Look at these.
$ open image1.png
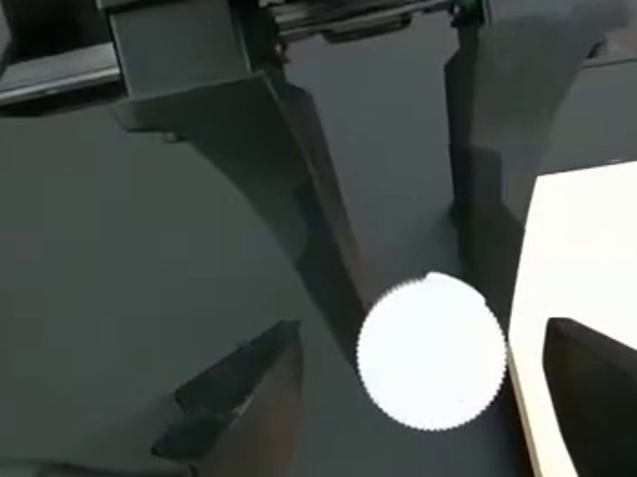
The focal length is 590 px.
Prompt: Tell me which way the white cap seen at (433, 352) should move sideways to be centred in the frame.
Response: Left

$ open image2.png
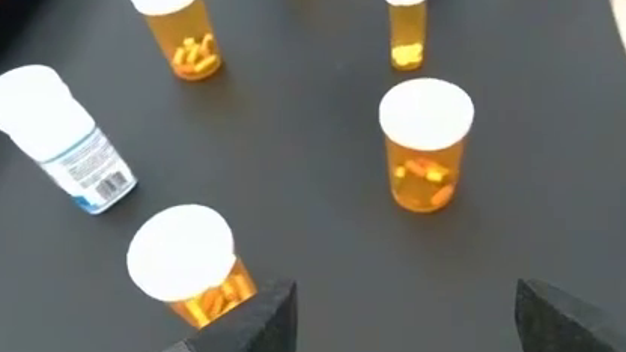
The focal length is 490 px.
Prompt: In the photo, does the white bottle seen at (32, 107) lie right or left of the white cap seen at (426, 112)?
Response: Left

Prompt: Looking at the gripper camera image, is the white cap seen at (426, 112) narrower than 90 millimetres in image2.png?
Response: Yes

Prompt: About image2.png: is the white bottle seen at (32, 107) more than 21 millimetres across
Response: Yes

